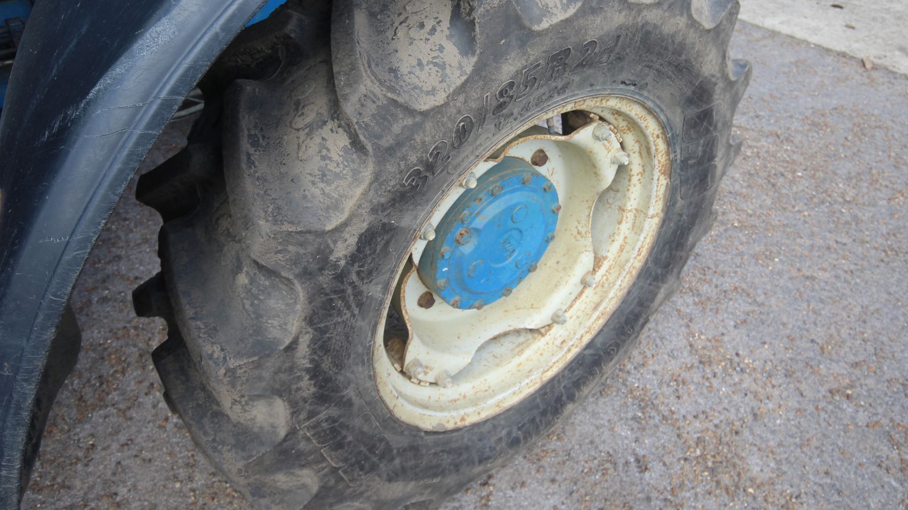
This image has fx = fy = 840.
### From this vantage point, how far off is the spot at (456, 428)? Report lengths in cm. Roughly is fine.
141 cm

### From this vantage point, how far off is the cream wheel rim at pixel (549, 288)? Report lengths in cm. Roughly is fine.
162 cm

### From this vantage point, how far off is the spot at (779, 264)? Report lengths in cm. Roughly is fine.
211 cm

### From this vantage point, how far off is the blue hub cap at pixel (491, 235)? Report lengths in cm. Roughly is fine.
136 cm

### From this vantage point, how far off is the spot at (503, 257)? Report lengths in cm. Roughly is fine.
141 cm

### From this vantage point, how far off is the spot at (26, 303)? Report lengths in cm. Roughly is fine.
84 cm

